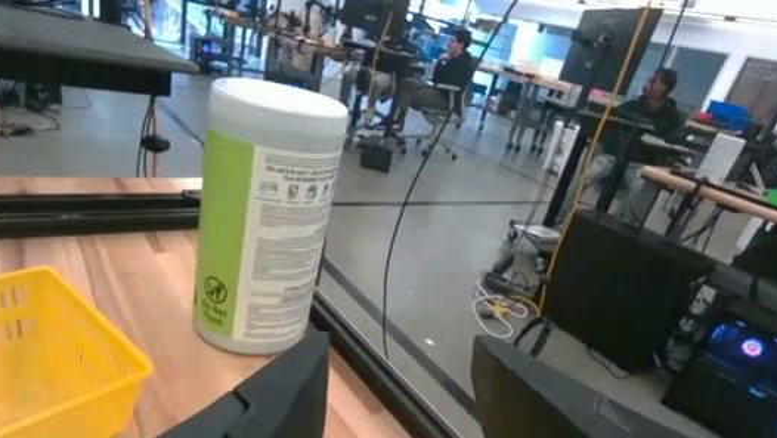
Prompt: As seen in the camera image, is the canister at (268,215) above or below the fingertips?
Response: above

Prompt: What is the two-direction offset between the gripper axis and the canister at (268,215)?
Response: left by 8.3 cm, down by 3.3 cm

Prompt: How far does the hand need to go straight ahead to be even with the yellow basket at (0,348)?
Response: approximately 21.1 cm

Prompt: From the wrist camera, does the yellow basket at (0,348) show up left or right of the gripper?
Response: left

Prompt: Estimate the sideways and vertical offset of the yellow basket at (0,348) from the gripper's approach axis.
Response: left by 28.0 cm, down by 12.3 cm

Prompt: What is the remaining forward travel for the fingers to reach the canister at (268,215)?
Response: approximately 25.2 cm

